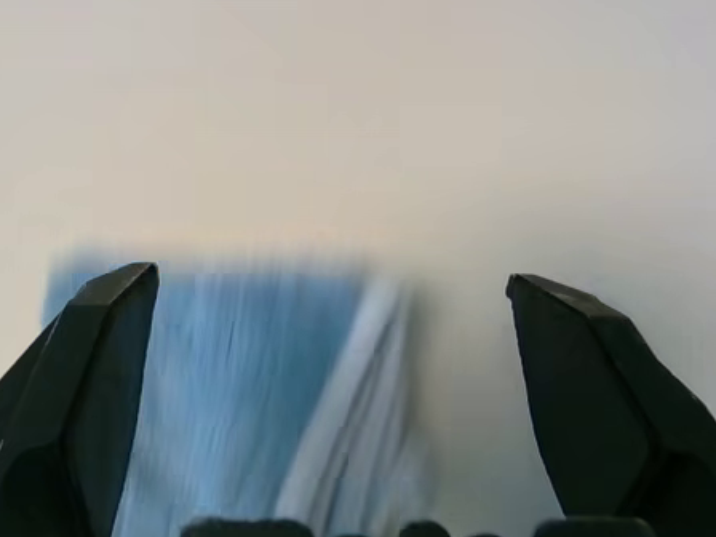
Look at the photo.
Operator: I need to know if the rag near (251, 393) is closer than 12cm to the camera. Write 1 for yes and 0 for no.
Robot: 0
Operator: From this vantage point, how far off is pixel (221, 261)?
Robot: roughly 21cm
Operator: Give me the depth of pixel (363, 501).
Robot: roughly 19cm
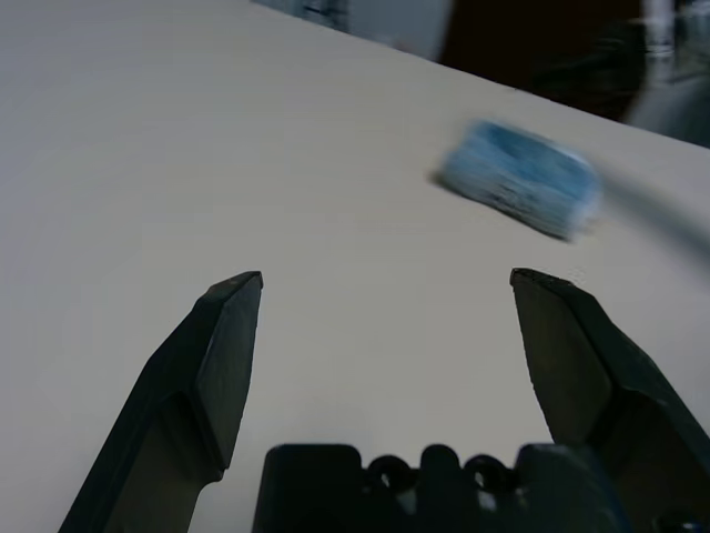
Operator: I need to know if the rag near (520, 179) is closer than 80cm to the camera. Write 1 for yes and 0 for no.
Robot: 1
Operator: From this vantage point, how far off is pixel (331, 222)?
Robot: roughly 40cm
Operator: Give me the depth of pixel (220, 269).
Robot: roughly 33cm
